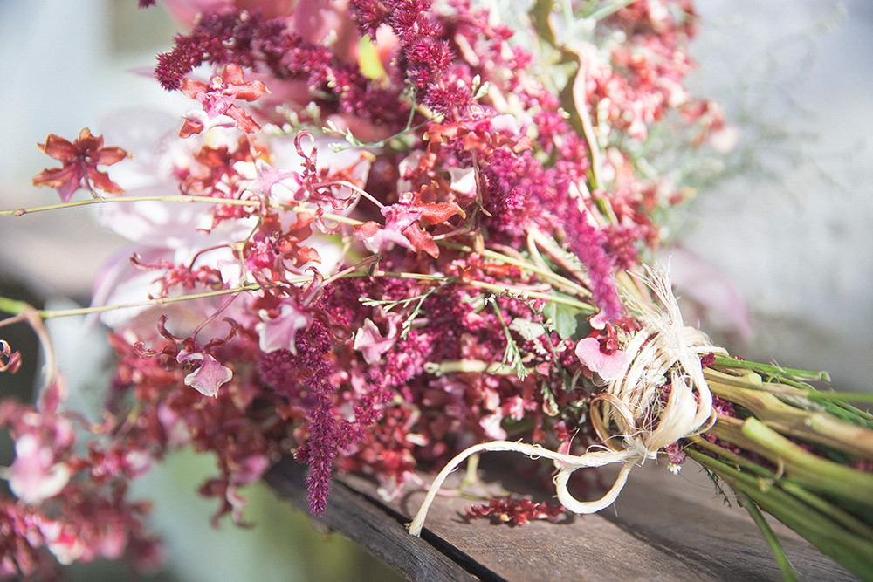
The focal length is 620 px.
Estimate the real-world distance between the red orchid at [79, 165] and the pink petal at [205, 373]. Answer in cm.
approx. 11.3 centimetres
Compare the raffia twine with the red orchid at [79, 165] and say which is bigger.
the raffia twine
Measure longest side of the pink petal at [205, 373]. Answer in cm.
approx. 2.1 centimetres
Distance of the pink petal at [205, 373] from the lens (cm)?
approx. 25.9 centimetres
